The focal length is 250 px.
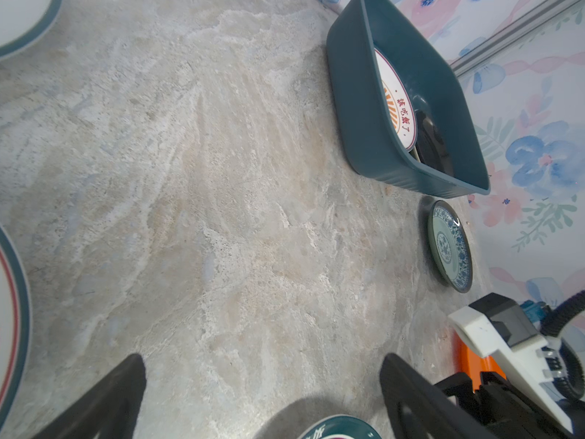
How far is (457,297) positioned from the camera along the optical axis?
1.507 ft

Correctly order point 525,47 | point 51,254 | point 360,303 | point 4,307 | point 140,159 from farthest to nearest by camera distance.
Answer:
point 525,47, point 360,303, point 140,159, point 51,254, point 4,307

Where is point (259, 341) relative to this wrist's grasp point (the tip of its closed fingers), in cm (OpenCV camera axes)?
(-1.7, 3.8, 9.5)

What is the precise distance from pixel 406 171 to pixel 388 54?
0.267 m

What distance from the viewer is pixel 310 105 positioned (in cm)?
30.9

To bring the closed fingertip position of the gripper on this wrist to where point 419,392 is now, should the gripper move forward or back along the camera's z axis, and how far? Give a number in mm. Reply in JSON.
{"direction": "back", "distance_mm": 18}

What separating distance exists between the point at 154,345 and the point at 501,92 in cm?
84.1

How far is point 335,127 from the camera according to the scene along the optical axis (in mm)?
334

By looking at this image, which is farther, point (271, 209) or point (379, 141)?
point (379, 141)

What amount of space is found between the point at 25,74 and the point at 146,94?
66 mm

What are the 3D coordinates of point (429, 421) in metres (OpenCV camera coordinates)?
(0.037, 0.052, 0.071)

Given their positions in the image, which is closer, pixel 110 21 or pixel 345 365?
pixel 110 21

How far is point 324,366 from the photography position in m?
0.227

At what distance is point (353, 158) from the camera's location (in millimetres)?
316

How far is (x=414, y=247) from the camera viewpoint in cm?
39.9

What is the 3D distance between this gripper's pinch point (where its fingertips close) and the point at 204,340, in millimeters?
89

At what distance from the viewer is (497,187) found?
64.9 cm

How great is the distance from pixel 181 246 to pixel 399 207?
13.29 inches

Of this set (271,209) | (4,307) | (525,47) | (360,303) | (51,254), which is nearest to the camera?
(4,307)

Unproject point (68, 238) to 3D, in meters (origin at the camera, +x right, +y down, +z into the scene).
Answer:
(-0.128, 0.010, 0.126)

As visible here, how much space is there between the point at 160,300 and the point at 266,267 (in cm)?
8.7

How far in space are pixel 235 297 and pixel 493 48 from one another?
2.615ft

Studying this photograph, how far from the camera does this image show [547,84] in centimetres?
59.5

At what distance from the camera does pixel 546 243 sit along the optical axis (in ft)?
1.944

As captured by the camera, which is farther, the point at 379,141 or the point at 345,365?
the point at 379,141

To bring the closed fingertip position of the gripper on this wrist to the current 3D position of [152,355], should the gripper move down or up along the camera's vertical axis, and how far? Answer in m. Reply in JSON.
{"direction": "down", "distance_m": 0.026}

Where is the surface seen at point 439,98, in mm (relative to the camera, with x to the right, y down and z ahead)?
(289, -225, 529)
